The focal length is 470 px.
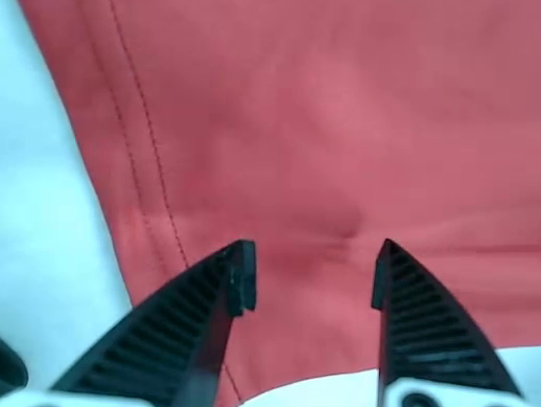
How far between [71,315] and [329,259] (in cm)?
9.3

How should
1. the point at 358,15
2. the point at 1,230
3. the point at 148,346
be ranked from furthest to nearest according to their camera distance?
the point at 1,230
the point at 358,15
the point at 148,346

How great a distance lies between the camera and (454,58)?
12.5 centimetres

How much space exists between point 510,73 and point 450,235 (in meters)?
0.06

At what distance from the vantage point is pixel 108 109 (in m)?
0.13

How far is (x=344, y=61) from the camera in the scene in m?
0.12

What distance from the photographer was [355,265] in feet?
0.53

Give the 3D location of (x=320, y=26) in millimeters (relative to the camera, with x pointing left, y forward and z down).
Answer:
(-13, 120, -45)

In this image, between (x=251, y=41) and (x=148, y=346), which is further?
(x=251, y=41)

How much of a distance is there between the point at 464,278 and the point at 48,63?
0.15 metres

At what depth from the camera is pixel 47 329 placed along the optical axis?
0.17 metres

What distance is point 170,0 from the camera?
11.5cm

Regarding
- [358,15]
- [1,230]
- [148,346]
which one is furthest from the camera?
[1,230]

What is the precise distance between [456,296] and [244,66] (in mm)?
112

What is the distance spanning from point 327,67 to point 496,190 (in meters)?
0.07

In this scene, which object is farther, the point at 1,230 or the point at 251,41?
the point at 1,230

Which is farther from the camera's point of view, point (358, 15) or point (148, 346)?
point (358, 15)

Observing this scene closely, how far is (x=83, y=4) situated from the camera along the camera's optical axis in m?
0.12

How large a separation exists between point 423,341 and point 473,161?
0.07 m

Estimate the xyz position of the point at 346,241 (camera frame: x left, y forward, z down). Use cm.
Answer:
(-2.5, 15.7, 1.2)

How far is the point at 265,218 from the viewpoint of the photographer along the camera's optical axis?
15.1cm

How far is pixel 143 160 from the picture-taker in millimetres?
139

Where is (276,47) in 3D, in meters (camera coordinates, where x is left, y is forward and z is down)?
(-0.002, 0.123, -0.041)
